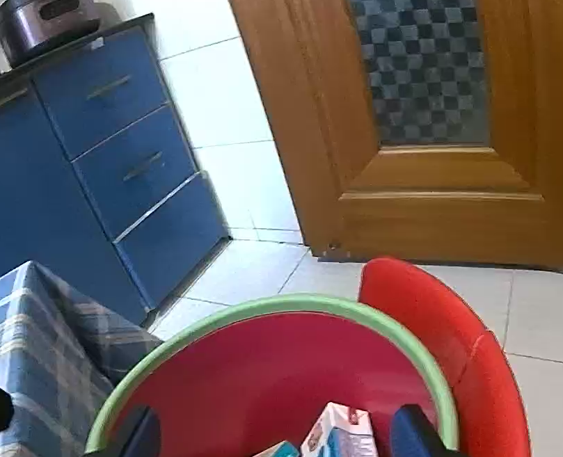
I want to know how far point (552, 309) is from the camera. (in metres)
approximately 0.83 meters
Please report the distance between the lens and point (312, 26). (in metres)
approximately 0.83 meters
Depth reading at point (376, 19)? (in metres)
approximately 0.78 meters
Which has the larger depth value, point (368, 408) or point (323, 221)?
point (323, 221)
